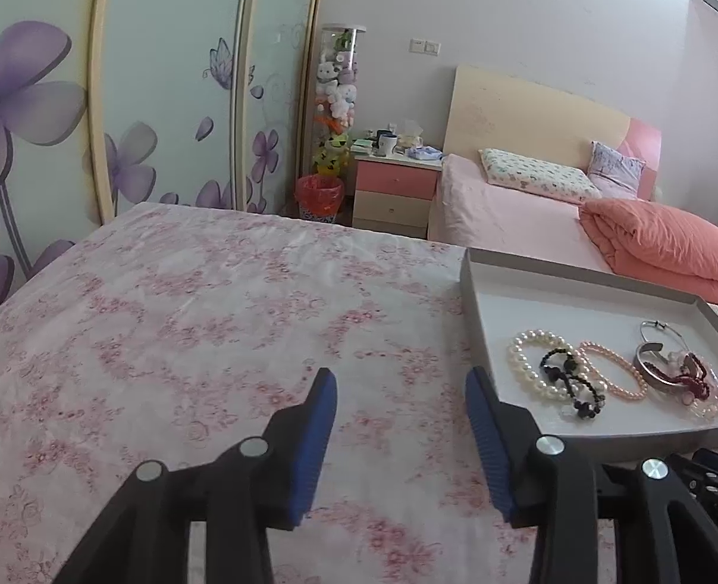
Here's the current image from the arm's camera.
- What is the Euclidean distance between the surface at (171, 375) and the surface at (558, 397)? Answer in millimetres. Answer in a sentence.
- The surface at (558, 397) lies at a distance from the surface at (171, 375) of about 261 mm.
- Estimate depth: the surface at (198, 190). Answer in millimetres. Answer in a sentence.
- The z-distance from the camera to the surface at (198, 190) is 1209 mm.
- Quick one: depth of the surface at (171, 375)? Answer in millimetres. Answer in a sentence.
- The distance between the lens and the surface at (171, 375) is 216 mm.
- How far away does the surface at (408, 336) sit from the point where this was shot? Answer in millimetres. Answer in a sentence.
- The distance between the lens and the surface at (408, 336) is 270 mm.
